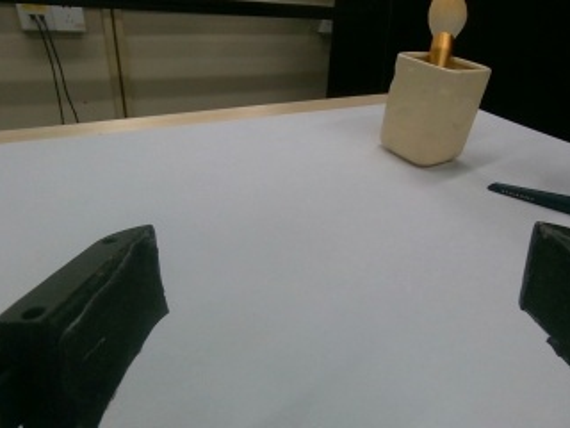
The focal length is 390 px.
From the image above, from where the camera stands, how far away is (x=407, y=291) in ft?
0.85

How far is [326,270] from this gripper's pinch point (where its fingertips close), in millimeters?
162

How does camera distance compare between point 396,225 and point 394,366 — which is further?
point 396,225

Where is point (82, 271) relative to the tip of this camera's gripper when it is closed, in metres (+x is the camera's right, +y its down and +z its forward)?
(-0.051, 0.003, -0.042)

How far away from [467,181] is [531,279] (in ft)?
1.20

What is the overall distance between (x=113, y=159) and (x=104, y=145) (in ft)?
0.12

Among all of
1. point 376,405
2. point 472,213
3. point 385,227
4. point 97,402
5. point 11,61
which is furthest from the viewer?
point 11,61

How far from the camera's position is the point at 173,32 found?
4.780ft

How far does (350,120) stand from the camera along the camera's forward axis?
547 mm

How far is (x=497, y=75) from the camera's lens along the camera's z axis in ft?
3.23

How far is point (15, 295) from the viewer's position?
230mm

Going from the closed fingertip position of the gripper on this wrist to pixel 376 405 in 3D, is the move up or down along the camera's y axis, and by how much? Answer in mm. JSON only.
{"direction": "down", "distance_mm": 88}

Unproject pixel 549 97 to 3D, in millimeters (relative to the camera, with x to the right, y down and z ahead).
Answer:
(618, -272, 867)

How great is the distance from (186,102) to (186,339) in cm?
154.9

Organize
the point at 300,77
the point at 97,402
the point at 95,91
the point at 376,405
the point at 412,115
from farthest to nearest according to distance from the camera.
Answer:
the point at 300,77 > the point at 95,91 > the point at 412,115 > the point at 376,405 > the point at 97,402

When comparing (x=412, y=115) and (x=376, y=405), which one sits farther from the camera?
(x=412, y=115)

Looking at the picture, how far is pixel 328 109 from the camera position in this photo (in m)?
0.64

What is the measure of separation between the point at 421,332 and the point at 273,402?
0.10 meters

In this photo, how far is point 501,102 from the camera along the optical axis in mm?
982

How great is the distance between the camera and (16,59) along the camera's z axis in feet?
4.02

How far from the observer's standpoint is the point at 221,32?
1551mm

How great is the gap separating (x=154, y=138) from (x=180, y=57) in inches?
48.60

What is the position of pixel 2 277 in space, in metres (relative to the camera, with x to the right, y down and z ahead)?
(-0.171, 0.038, 0.241)

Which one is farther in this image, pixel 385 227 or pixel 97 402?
pixel 385 227

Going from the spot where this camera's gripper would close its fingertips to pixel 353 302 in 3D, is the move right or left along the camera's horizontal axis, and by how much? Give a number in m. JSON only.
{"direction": "right", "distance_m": 0.029}

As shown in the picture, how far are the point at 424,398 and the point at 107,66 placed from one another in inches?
59.62

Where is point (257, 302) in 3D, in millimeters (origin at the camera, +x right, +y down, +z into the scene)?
(-17, 55, 241)
